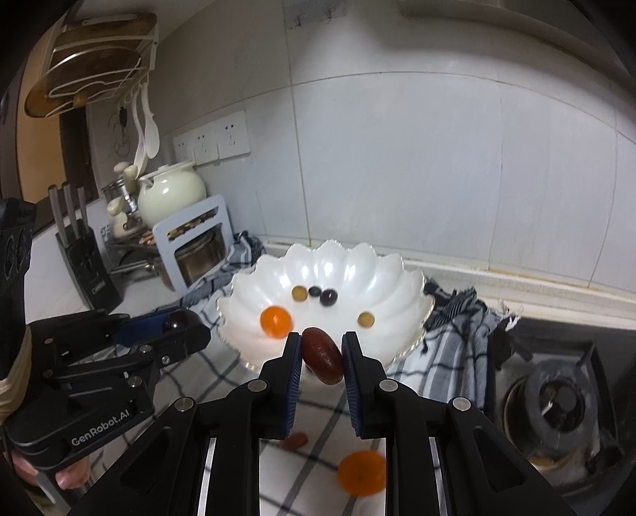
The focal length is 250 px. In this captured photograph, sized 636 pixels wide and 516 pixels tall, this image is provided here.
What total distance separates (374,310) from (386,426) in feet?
0.995

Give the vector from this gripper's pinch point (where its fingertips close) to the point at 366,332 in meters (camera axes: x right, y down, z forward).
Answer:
(0.061, 0.045, 0.198)

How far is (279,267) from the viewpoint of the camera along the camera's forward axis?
0.413 meters

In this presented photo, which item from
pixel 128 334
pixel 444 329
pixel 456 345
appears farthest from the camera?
pixel 444 329

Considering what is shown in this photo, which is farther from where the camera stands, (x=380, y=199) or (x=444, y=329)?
(x=380, y=199)

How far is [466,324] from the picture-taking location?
297mm

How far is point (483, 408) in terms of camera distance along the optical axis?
0.169 meters

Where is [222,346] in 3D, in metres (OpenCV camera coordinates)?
(-0.149, 0.110, 0.332)

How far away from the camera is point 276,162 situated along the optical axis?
1.372 feet

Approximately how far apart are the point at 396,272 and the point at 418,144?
0.203 m

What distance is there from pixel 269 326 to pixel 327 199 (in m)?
0.242

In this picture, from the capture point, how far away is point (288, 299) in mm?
401

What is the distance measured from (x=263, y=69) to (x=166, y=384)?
0.542m

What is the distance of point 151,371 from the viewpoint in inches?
3.51

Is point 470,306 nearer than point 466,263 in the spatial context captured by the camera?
Yes

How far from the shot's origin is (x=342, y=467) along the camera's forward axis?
0.527ft

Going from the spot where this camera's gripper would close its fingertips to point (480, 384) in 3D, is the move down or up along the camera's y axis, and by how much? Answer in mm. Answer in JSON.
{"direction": "down", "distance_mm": 77}

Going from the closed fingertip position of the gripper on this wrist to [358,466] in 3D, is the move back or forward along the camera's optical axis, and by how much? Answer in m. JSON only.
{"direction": "forward", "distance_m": 0.024}

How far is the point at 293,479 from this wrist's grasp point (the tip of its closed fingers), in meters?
0.168

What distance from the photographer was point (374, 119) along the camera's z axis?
0.314 metres

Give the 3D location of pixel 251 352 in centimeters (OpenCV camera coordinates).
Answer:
(-8.5, 9.6, 27.7)

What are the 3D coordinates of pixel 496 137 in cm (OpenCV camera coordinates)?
(25.3, -19.7, 24.5)

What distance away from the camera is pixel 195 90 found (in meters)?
0.383

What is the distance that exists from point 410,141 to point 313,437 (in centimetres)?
40.5

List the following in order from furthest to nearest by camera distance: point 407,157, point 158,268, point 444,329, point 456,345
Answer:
1. point 158,268
2. point 407,157
3. point 444,329
4. point 456,345

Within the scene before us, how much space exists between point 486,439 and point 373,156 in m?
0.380

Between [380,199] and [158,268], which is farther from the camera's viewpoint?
[158,268]
